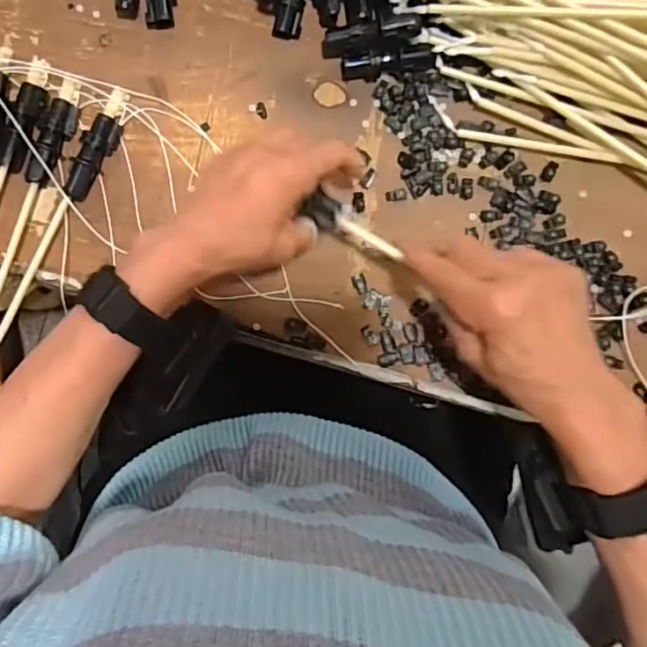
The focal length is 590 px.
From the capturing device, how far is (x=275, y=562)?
24.8 cm

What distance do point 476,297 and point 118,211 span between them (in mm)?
264

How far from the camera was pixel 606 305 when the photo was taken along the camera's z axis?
44.8 centimetres

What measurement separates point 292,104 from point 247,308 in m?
0.160

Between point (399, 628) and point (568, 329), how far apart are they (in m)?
0.180

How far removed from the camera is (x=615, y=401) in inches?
13.51

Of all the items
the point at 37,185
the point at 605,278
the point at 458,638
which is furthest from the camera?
the point at 605,278

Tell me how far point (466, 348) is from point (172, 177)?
0.798 feet

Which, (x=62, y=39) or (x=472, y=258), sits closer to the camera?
(x=472, y=258)

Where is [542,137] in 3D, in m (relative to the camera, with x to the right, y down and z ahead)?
(0.158, -0.139, 0.444)

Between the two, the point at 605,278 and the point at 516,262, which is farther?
the point at 605,278

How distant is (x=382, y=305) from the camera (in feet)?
1.442

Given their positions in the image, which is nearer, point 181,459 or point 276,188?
point 276,188

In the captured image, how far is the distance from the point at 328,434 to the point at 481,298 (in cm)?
15.4

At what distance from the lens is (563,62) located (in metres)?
0.419

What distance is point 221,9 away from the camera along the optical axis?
16.73 inches

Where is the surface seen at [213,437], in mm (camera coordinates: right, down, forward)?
(-81, 80, 426)

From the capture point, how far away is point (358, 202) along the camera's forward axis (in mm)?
438

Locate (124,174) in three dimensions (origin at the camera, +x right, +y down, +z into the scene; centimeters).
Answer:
(-15.3, -11.5, 42.3)

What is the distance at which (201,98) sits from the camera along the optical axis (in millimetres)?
426

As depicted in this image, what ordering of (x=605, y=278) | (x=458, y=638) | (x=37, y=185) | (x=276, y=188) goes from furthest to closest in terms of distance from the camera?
(x=605, y=278)
(x=37, y=185)
(x=276, y=188)
(x=458, y=638)

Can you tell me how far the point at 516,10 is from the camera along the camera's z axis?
40.5 centimetres

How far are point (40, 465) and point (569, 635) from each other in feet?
0.846
